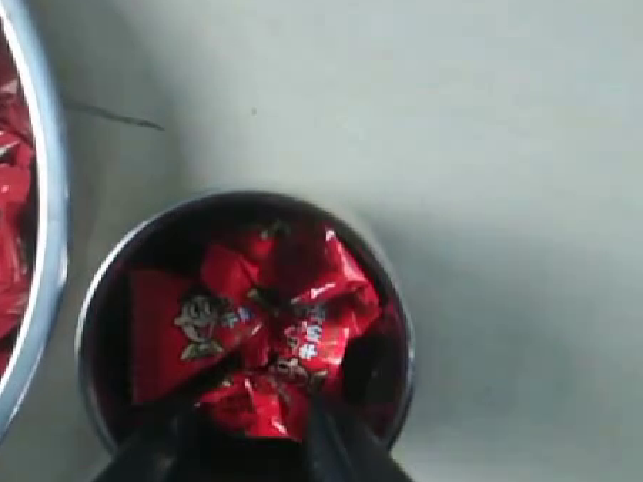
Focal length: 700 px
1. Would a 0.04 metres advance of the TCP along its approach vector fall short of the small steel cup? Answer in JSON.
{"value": false}
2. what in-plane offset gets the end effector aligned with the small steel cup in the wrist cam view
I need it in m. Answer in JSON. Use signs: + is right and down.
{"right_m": 0.00, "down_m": 0.02}
